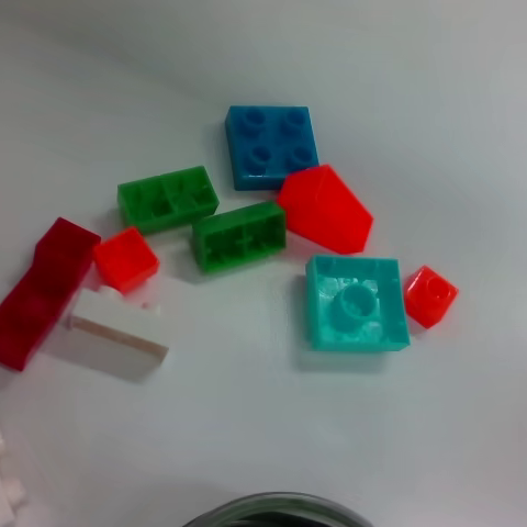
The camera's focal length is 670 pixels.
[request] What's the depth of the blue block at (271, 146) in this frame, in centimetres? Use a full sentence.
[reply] The photo places the blue block at (271, 146) at a depth of 25.0 cm.
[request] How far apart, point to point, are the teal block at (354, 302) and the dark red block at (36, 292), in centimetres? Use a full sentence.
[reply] The straight-line distance between the teal block at (354, 302) and the dark red block at (36, 292) is 10.5 cm.
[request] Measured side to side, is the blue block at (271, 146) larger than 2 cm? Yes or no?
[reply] yes
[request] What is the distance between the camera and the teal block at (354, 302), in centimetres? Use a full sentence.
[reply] The distance from the camera to the teal block at (354, 302) is 23.0 cm.
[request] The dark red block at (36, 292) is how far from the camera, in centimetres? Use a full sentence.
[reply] The dark red block at (36, 292) has a depth from the camera of 20.6 cm.
